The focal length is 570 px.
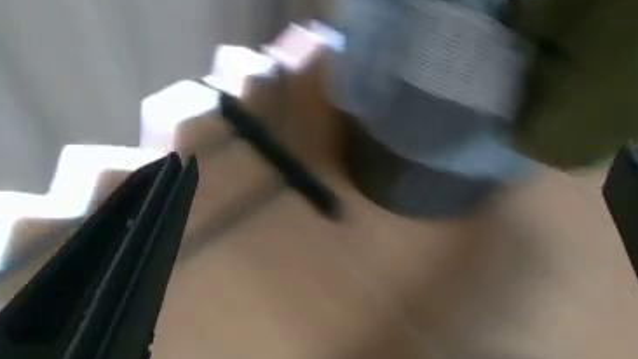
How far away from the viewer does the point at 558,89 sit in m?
0.706

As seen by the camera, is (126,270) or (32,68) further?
(32,68)

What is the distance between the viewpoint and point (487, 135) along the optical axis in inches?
33.40

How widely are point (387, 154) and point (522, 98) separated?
25.0 cm

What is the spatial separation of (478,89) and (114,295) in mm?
713

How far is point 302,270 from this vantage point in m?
0.994

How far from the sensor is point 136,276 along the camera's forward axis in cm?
16.0

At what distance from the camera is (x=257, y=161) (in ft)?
3.703

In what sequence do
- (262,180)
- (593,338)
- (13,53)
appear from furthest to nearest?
(262,180), (593,338), (13,53)

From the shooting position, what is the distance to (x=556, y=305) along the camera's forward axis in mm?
984

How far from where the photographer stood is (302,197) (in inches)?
42.62

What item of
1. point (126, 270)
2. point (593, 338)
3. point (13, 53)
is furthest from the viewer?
point (593, 338)

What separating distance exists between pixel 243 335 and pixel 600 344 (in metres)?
0.608

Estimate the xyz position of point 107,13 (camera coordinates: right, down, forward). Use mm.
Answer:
(-312, -246, 872)

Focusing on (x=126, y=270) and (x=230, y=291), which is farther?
(x=230, y=291)

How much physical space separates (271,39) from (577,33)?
0.694 metres

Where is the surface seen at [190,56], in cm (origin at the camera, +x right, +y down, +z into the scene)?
(-23.6, -22.7, 107.8)

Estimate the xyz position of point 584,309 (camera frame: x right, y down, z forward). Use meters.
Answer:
(0.474, 0.232, 0.983)

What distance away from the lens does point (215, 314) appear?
3.077 ft

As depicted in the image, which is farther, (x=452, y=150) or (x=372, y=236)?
(x=372, y=236)

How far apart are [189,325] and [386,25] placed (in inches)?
21.99

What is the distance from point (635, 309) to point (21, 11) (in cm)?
109.6

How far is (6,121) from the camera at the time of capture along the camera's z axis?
2.864 ft
